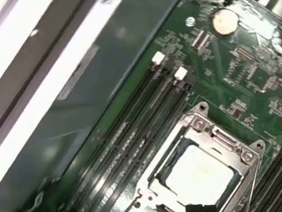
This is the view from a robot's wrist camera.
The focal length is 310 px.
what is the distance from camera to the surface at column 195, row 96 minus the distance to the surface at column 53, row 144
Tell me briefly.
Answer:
Estimated 56 mm.
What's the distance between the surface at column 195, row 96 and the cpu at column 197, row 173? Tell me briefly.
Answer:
Estimated: 61 mm.
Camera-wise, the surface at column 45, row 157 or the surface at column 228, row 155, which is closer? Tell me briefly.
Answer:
The surface at column 45, row 157 is nearer.
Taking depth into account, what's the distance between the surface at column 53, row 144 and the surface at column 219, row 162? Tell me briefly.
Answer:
My estimate is 123 mm.
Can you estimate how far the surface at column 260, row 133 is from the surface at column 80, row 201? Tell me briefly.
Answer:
Approximately 153 mm.
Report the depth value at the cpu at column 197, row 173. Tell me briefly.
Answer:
242 mm from the camera.
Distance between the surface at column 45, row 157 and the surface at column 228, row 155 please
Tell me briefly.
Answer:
approx 132 mm
